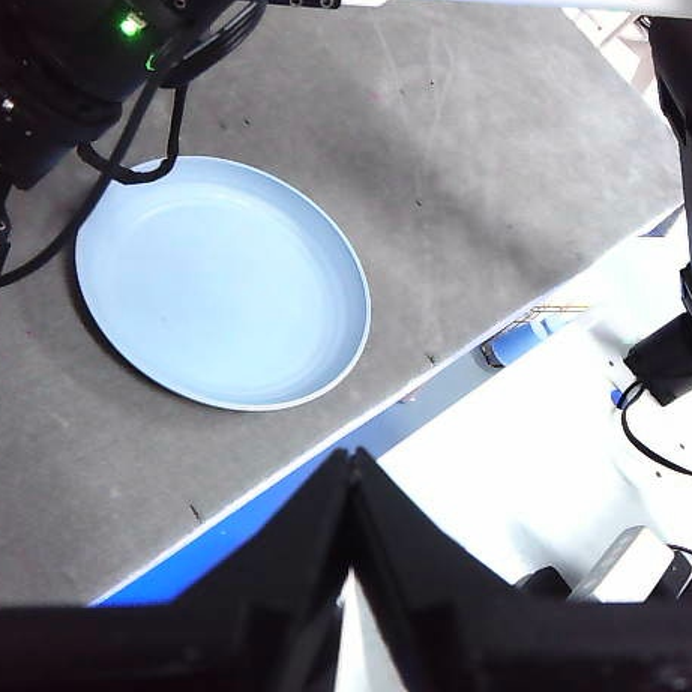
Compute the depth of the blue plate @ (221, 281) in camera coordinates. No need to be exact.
The camera is separated from the blue plate @ (221, 281) by 46 cm.
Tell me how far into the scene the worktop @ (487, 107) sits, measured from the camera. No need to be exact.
The worktop @ (487, 107) appears at a camera distance of 72 cm.
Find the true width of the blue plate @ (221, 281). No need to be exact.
The true width of the blue plate @ (221, 281) is 19 cm.
